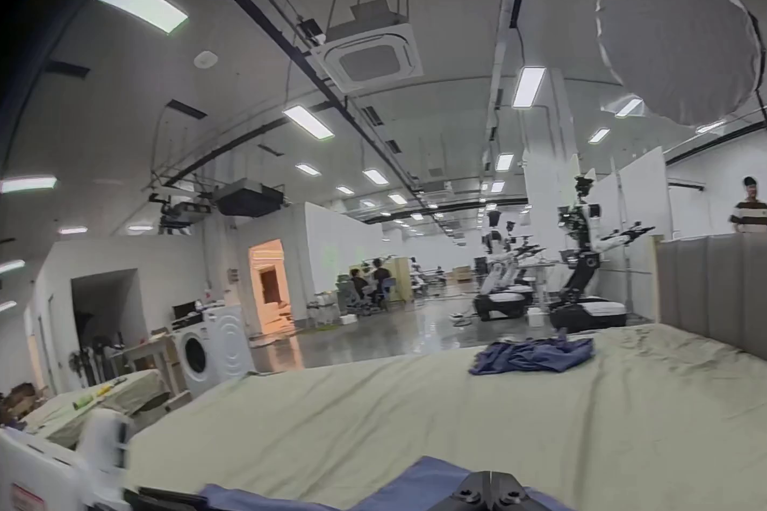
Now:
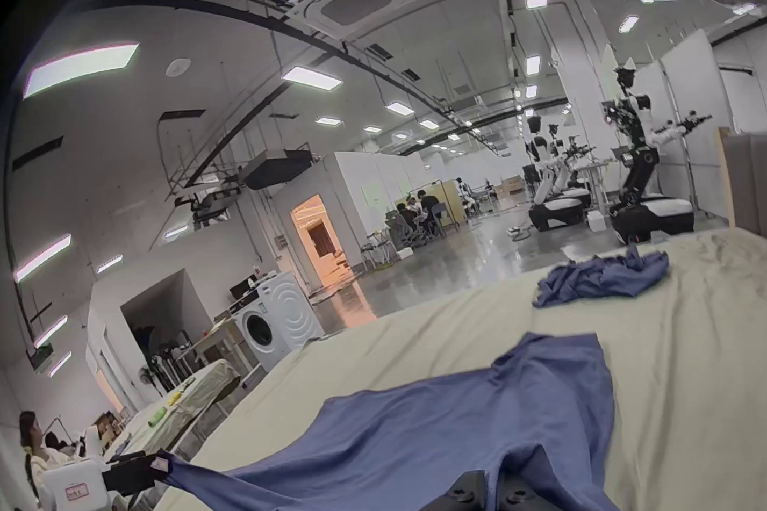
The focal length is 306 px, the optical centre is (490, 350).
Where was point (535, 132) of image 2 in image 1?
[493, 226]
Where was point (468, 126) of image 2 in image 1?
[433, 208]
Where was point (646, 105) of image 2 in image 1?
[596, 213]
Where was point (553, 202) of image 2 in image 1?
[498, 294]
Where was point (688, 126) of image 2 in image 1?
[631, 235]
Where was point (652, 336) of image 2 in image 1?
[573, 401]
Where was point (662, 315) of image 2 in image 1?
[583, 386]
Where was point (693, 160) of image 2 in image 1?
[632, 268]
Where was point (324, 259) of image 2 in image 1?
[269, 307]
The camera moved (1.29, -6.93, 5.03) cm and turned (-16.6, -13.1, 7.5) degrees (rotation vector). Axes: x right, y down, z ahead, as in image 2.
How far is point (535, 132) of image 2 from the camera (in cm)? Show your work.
In image 1: (493, 226)
Lens distortion: too large to triangulate
Depth ≈ 329.4 cm
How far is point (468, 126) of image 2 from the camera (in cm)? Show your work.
In image 1: (433, 208)
Lens distortion: too large to triangulate
Depth ≈ 624.5 cm
